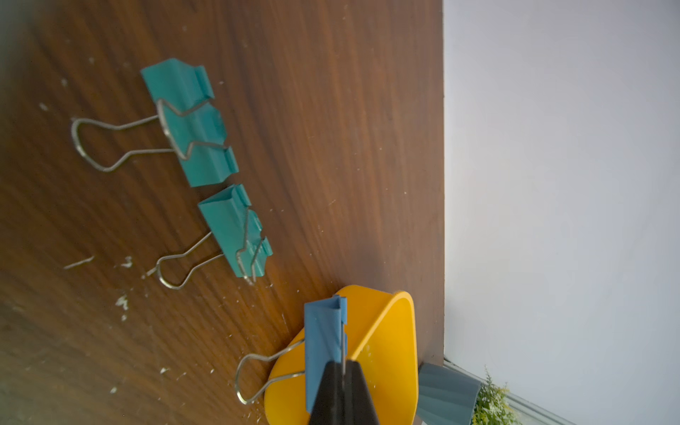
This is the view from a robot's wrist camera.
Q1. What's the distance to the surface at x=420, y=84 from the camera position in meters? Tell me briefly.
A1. About 0.333 meters.

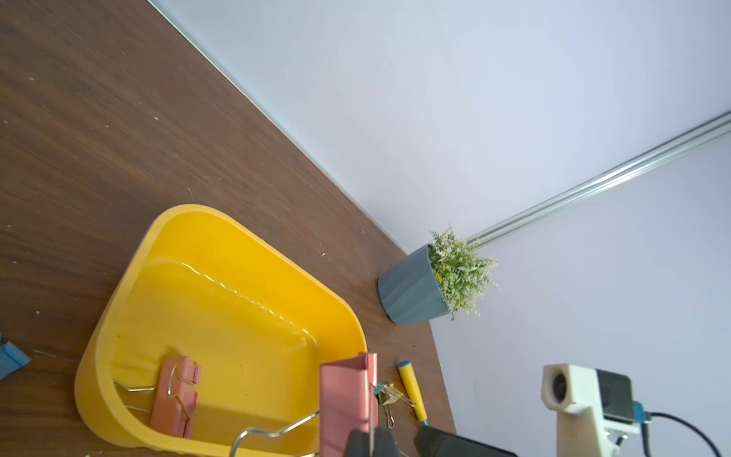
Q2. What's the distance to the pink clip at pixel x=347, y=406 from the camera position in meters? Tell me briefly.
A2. About 0.105 meters.

